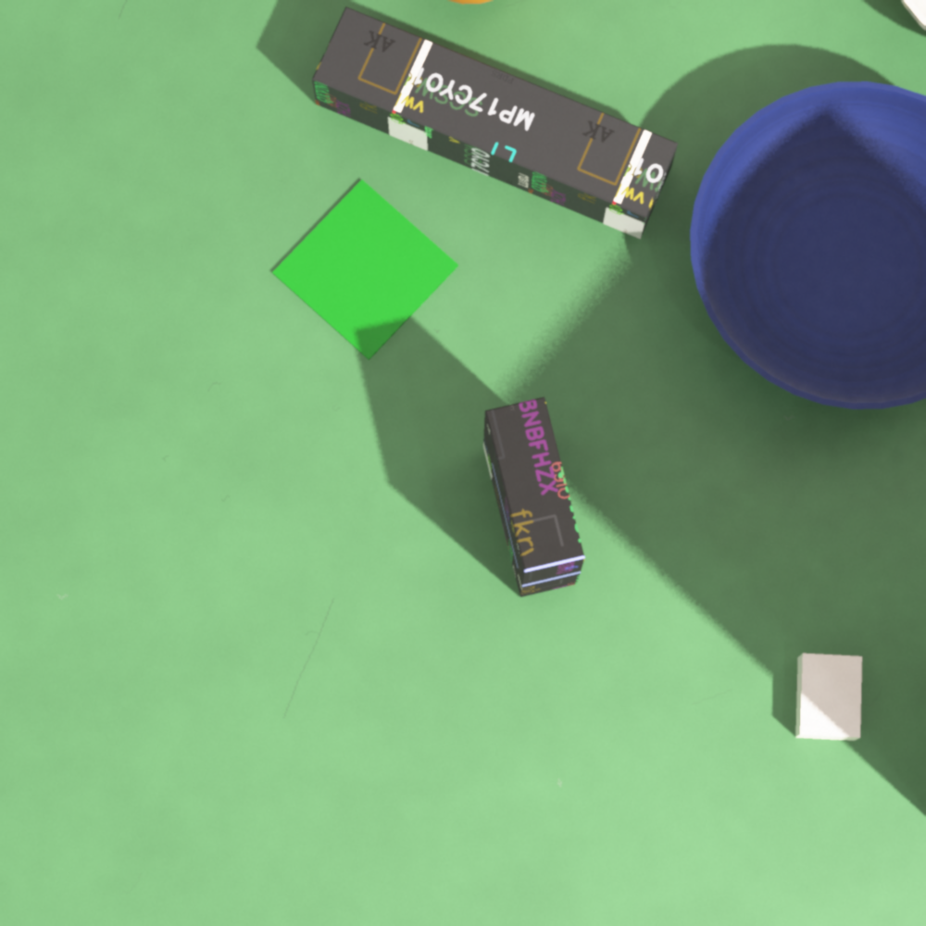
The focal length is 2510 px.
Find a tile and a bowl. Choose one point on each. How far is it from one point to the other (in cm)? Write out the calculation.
Tile: at (365, 269), depth ≈ 125.7 cm
Bowl: at (821, 244), depth ≈ 125.8 cm
Difference across the image ≈ 23.0 cm
Depth difference = 125.8 - 125.7 = 0.1 cm
Total distance = √(difference across the image² + depth difference²) = √(23.0² + 0.1²) = 23.0 cm
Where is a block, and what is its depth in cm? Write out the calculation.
Pixel: (829, 696)
Edge pixels: (827, 738), (830, 655)
Apparent size = √((830 - 827)² + (738 - 655)²) = 83 px
True size ≈ 4.0 cm
Distance from the camera = focal length · true size / apparent size = 2510 · 4.0 / 83 = 121.0 cm
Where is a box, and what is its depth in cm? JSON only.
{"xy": [532, 496], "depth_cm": 115.1}
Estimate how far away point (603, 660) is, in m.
1.222
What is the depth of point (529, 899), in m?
1.200
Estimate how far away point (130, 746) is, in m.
1.214
